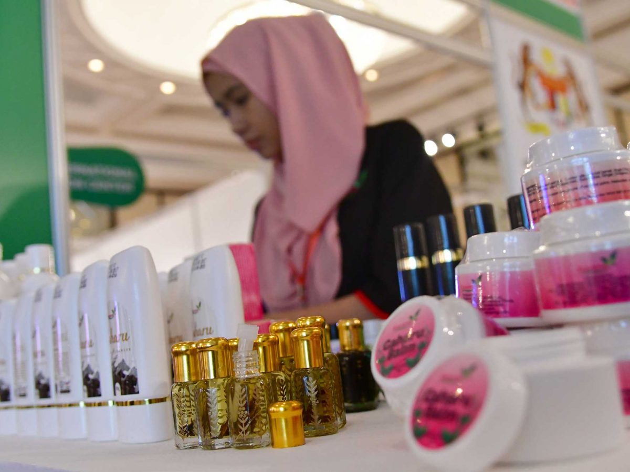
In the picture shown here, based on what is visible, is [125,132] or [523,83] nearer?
[523,83]

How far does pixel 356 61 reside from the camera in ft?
4.71

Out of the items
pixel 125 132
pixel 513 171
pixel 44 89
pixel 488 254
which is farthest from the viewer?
pixel 125 132

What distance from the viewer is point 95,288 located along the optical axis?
610 millimetres

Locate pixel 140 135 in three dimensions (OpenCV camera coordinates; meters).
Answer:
(-1.09, -0.63, 3.90)

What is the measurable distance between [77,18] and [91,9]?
259 millimetres

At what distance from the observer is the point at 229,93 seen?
1198mm

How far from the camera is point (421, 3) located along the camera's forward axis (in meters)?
1.89

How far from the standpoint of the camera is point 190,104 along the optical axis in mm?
3512

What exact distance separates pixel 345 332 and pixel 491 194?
361cm

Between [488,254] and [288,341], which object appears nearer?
[488,254]

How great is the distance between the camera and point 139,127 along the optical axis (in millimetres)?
3773

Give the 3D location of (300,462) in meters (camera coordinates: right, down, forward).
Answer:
(-0.01, 0.14, 0.38)

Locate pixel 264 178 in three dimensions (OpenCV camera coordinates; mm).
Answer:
(-216, -248, 2646)

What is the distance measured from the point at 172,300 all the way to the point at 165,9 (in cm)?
153

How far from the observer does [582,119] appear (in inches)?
74.2

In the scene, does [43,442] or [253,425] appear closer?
[253,425]

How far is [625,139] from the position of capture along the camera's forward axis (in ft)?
12.4

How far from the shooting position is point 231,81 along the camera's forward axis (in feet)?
3.86

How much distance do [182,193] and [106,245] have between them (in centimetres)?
252

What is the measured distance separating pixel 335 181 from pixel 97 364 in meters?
0.62

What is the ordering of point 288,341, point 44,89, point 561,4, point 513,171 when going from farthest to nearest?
point 561,4
point 513,171
point 44,89
point 288,341

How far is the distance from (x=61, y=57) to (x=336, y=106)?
0.50 meters
